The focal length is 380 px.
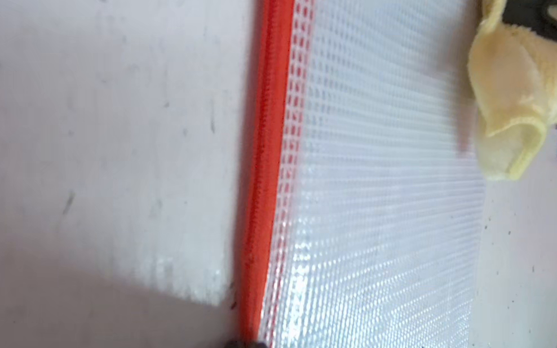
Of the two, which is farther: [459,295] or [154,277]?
[459,295]

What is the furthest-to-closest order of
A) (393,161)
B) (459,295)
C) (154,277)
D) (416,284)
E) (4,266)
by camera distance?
(459,295) → (416,284) → (393,161) → (154,277) → (4,266)

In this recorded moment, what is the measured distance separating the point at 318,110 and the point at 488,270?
19.1cm

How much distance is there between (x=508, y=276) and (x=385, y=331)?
17.2 cm

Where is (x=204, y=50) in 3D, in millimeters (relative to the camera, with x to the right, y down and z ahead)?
(-16, -25, 78)

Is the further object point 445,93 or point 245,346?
point 445,93

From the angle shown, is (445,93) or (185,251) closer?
(185,251)

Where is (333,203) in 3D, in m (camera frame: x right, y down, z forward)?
(0.015, 0.008, 0.114)

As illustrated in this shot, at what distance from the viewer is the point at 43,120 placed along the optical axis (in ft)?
0.19

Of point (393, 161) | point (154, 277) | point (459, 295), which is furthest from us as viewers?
point (459, 295)

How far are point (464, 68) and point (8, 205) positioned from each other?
0.595 ft

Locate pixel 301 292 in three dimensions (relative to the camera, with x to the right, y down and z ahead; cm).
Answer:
(0.6, 3.2, 11.2)

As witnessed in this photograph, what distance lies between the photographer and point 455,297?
7.89 inches

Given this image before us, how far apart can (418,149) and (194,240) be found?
99 millimetres

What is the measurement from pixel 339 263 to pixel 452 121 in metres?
0.09

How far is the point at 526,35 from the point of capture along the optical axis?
0.17 metres

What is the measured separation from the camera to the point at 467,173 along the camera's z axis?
19.1 cm

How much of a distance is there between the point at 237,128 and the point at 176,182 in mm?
19

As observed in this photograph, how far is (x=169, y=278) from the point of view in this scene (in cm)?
8.2

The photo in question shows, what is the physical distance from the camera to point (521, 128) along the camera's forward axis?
0.17 meters

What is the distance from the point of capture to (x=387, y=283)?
14.2 cm

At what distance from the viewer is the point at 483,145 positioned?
183 mm

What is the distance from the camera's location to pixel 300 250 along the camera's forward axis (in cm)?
10.9
